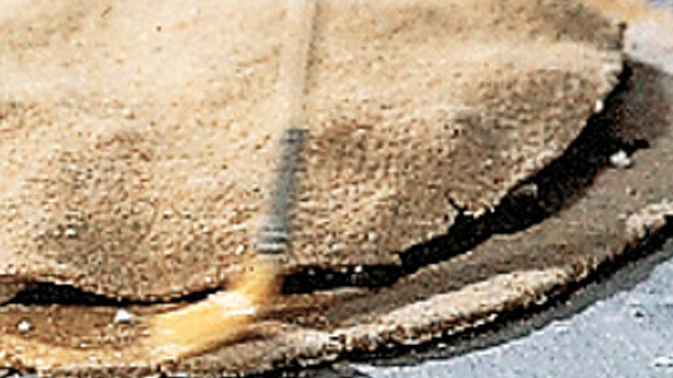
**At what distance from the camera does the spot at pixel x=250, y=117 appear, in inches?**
34.0

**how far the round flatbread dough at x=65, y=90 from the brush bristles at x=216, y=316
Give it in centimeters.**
8.8

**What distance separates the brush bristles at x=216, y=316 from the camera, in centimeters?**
80.9

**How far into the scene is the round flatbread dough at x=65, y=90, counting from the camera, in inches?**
34.2

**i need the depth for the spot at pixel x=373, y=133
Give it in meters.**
0.853

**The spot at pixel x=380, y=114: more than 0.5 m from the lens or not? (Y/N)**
Y

